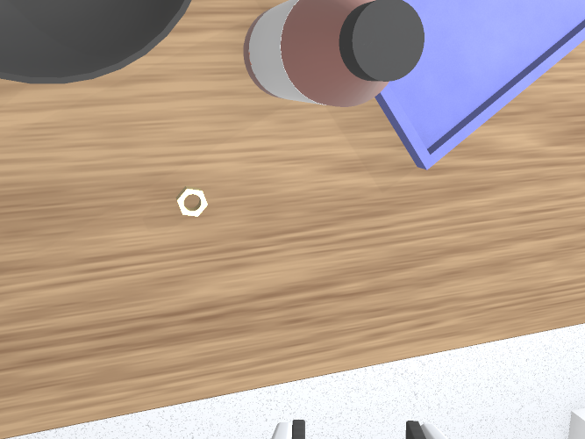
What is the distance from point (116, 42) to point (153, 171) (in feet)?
0.253

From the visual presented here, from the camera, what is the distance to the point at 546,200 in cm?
41.2

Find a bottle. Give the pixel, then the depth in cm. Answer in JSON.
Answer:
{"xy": [333, 45], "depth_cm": 21.4}

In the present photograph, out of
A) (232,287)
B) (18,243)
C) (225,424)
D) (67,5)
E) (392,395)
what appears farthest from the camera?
(392,395)

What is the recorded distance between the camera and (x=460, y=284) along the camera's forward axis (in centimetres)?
40.7

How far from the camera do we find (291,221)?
0.353 m

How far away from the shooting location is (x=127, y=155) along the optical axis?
1.022 ft

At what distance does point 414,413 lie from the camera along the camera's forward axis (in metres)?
1.479

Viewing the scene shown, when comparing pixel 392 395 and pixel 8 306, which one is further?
pixel 392 395

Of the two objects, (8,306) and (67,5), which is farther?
(8,306)

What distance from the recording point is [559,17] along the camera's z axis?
0.371m

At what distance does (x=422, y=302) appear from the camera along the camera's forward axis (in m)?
0.401

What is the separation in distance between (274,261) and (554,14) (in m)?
0.256

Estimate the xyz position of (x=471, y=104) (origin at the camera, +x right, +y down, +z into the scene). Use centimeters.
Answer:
(12.3, -7.8, 36.8)

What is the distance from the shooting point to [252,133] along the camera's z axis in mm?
330

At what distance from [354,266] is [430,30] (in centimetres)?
16.4

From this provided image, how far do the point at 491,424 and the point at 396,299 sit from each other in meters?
1.399

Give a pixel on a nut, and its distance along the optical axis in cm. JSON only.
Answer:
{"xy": [196, 209], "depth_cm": 32.5}

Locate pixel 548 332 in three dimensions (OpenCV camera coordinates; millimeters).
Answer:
(741, 326, 1553)
